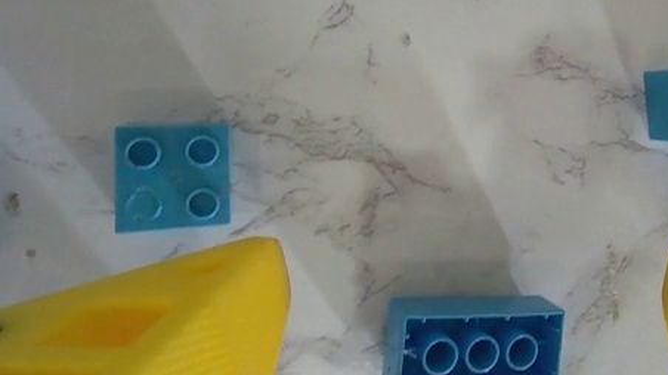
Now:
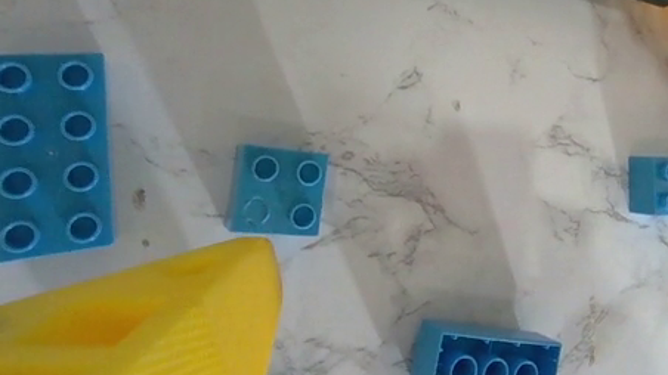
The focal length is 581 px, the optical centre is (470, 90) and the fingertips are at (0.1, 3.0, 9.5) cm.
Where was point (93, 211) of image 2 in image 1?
out of view
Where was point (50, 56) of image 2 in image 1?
out of view
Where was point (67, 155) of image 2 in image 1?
out of view
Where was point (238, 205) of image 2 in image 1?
[119, 201]
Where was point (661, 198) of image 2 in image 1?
out of view
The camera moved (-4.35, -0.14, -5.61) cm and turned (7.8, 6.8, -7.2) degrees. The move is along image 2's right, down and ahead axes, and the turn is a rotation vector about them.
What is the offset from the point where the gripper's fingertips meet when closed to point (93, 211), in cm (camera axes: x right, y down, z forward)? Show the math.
Same point in image 1: out of view, so can't triangulate
Depth ≈ 18.3 cm
Right of the camera ≈ -12.0 cm
Down from the camera ≈ 3.9 cm
Offset = (right, down, depth) - fingertips = (-12.0, 3.9, 18.3) - (0.1, 3.0, 9.5) = (-12.1, 0.9, 8.8) cm
Would the fingertips close on that exact spot? no
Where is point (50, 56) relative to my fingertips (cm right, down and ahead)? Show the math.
Same point in image 1: out of view, so can't triangulate
Depth ≈ 18.0 cm
Right of the camera ≈ -13.2 cm
Down from the camera ≈ -1.1 cm
Offset = (right, down, depth) - fingertips = (-13.2, -1.1, 18.0) - (0.1, 3.0, 9.5) = (-13.3, -4.1, 8.5) cm
Would the fingertips close on that exact spot? no
